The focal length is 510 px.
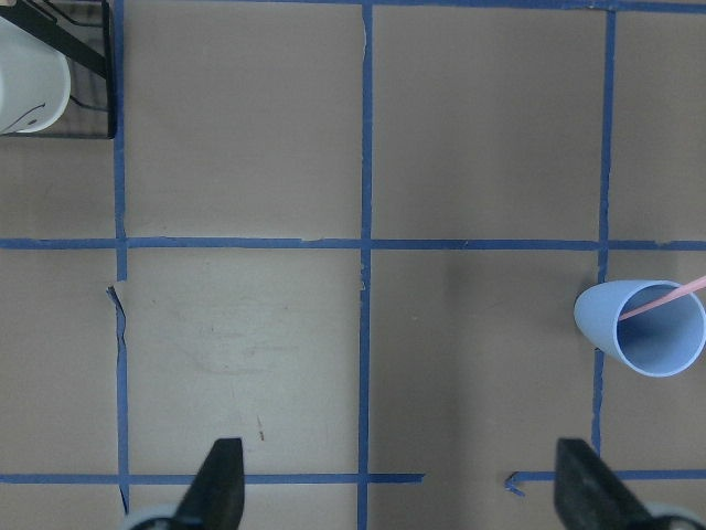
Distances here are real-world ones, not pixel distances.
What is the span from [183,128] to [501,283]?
1.150 ft

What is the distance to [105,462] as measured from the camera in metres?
0.514

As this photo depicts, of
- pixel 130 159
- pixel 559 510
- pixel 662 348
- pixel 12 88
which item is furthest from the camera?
pixel 130 159

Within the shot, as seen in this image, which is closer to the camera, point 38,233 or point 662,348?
point 662,348

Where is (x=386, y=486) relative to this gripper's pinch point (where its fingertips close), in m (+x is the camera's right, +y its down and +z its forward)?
(0.019, 0.167, 0.364)

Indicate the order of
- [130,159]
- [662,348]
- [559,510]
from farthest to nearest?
[130,159], [662,348], [559,510]

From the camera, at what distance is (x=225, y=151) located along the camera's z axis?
1.649 feet

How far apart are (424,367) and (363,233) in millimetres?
149

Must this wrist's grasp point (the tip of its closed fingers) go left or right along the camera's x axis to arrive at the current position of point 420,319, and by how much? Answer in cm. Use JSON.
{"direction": "right", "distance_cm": 5.3}

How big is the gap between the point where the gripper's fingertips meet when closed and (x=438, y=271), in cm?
36.6

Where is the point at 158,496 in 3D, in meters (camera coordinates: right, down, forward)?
(-0.200, 0.232, 0.518)

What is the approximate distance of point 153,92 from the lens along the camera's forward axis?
0.497 metres

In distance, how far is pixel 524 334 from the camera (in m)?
0.522

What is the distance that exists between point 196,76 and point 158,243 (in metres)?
0.167

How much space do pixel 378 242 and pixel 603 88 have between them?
273mm

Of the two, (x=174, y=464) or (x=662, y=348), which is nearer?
(x=662, y=348)

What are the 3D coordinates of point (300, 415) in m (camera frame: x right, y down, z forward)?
(-0.056, 0.151, 0.518)

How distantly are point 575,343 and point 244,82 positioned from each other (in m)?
0.423

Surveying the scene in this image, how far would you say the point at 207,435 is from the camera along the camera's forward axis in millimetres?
516

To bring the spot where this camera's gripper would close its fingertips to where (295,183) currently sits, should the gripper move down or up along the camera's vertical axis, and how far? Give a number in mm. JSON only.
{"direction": "up", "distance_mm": 140}

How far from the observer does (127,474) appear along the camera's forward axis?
51.5cm

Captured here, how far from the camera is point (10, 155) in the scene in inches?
19.51

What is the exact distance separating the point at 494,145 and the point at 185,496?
1.534 ft

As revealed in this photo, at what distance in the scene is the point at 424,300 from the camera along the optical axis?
51.7 cm

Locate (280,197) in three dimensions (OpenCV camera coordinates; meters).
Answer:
(-0.075, -0.069, 0.507)

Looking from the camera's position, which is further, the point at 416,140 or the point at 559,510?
the point at 416,140

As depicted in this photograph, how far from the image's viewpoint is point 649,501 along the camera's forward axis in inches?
21.06
